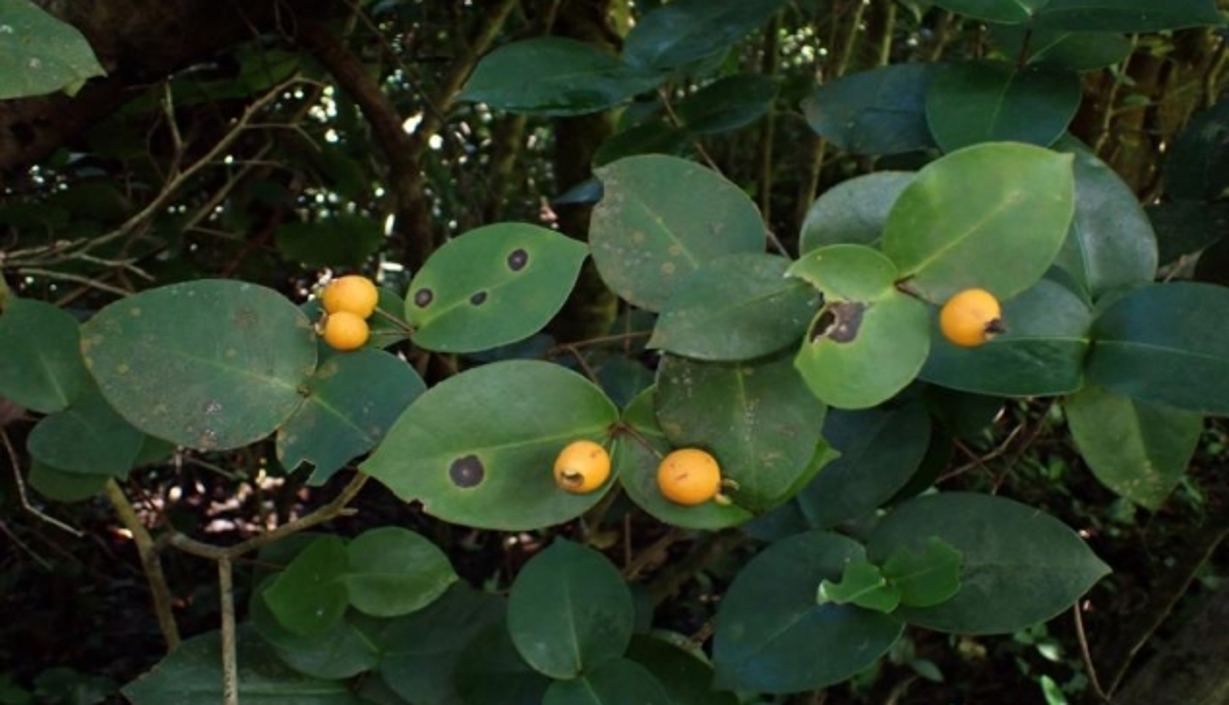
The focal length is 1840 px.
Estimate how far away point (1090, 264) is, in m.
0.454
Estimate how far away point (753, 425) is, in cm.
39.5
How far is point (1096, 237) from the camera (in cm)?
45.9
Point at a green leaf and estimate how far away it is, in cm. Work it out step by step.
Pixel: (494, 446)
Opposite edges: (374, 477), (618, 413)
Apparent size = √((618 - 374)² + (477 - 413)²) = 252 px
True size ≈ 5.5 cm
Depth = focal length · true size / apparent size = 1840 · 5.5 / 252 = 40.2 cm
